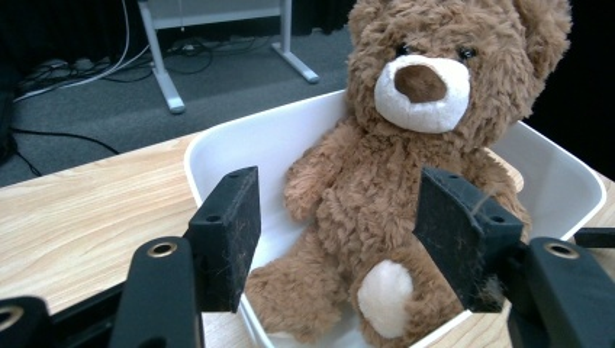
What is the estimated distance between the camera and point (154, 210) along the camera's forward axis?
34.3 centimetres

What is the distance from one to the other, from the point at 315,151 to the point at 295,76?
62.40 inches

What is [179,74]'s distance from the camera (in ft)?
5.423

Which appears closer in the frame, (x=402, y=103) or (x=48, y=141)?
(x=402, y=103)

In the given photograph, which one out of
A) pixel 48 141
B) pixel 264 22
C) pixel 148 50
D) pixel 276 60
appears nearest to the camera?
pixel 48 141

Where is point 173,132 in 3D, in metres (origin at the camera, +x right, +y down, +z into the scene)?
(-0.576, -0.180, 1.347)

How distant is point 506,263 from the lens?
71mm

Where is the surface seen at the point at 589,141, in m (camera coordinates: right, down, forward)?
(0.769, -0.091, 0.852)

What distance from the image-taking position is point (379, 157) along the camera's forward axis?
0.771 feet

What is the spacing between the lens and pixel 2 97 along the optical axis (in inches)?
48.12

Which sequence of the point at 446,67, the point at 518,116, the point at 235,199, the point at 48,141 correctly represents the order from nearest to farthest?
the point at 235,199
the point at 446,67
the point at 518,116
the point at 48,141

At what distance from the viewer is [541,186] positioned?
0.850 feet

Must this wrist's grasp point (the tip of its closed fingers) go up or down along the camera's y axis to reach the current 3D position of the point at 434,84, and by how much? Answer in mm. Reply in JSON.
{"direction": "up", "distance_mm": 62}

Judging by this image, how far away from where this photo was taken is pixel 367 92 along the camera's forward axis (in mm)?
230

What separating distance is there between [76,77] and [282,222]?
1.715m

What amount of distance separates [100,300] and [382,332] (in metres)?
0.177

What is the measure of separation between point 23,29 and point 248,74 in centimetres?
100.8

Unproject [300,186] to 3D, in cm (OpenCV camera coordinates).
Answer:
(-0.6, 1.0, 26.8)

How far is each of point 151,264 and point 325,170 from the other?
214 millimetres

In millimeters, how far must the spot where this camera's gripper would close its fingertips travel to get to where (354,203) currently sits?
120

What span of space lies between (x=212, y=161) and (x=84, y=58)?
182.9 cm

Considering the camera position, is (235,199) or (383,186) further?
(383,186)

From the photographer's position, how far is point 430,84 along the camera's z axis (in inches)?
7.50

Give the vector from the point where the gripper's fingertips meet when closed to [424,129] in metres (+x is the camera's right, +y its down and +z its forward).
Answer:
(0.069, -0.038, 0.098)

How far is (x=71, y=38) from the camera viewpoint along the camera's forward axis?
150.8 cm

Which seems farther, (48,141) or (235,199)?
(48,141)

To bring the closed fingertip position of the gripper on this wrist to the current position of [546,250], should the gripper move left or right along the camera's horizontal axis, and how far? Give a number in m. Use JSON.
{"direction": "right", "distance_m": 0.039}
